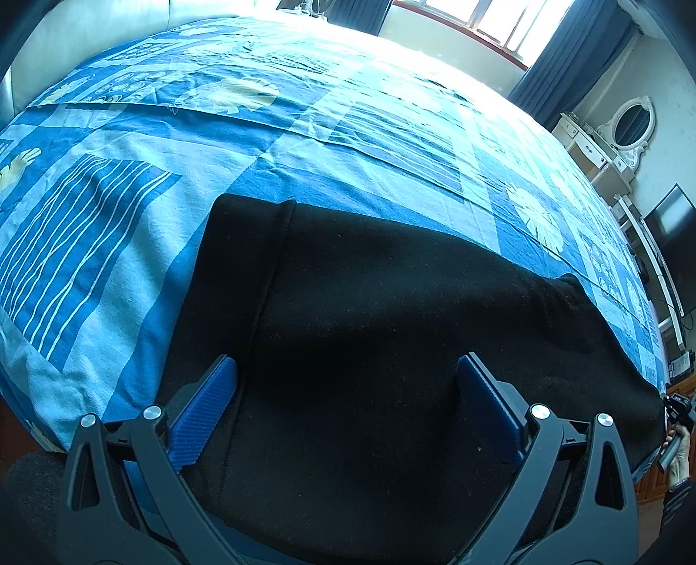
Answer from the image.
Where along the depth axis is the spot at pixel x=402, y=96, counting from the camera in cm? Tell me briefly.
The camera sees the spot at pixel x=402, y=96 at a depth of 38.2 cm.

Where along the depth axis is the spot at pixel x=349, y=73, counting from the camera in cm? Tell me briefly.
The camera sees the spot at pixel x=349, y=73 at a depth of 38.9 cm.

Where along the depth axis is the blue patterned bedsheet at x=130, y=243, counting from the camera in cm? Tell me briefly.
The camera sees the blue patterned bedsheet at x=130, y=243 at a depth of 12.2 cm.

Where along the depth axis is the spot at pixel x=237, y=187, counting from the camera in cm? Tell me briefly.
The camera sees the spot at pixel x=237, y=187 at a depth of 16.8 cm.

Where along the depth axis is the spot at pixel x=542, y=313, counting from the camera in cm? Tell me briefly.
The camera sees the spot at pixel x=542, y=313 at a depth of 15.4 cm.

